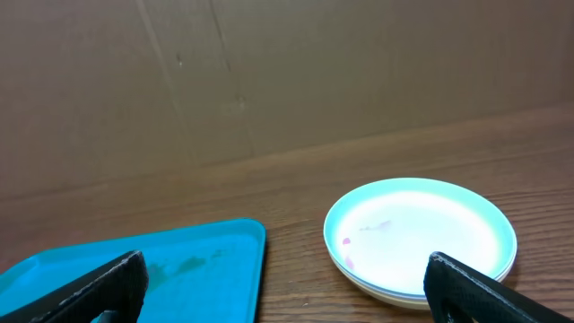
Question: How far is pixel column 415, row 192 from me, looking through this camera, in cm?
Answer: About 37.1 cm

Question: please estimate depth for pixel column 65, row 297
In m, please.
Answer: About 0.063 m

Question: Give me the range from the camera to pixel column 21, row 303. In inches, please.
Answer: About 15.1 in

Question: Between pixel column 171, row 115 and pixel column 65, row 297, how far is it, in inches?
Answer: About 24.4 in

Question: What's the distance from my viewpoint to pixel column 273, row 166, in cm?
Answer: About 58.6 cm

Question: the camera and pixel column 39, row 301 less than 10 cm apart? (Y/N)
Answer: Y

